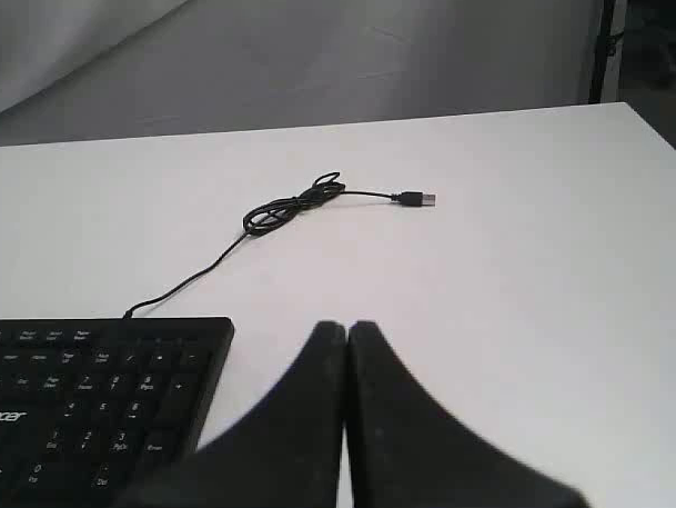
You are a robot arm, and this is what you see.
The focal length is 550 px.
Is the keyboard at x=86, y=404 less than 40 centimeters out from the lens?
Yes
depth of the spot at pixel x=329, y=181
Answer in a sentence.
In camera coordinates, the spot at pixel x=329, y=181 has a depth of 52.6 centimeters.
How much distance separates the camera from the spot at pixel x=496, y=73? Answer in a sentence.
The estimated depth of the spot at pixel x=496, y=73 from the camera is 108.1 centimeters.
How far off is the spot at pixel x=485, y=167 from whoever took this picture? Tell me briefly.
The spot at pixel x=485, y=167 sits 54.3 centimeters from the camera.
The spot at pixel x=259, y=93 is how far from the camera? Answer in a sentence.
Measured from the camera, the spot at pixel x=259, y=93 is 107.5 centimeters away.
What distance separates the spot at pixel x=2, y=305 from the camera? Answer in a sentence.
From where the picture was taken, the spot at pixel x=2, y=305 is about 42.2 centimeters away.
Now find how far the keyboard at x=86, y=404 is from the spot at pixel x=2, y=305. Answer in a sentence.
The real-world distance between the spot at pixel x=2, y=305 and the keyboard at x=86, y=404 is approximately 17.6 centimeters.
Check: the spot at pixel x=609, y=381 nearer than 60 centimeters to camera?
Yes
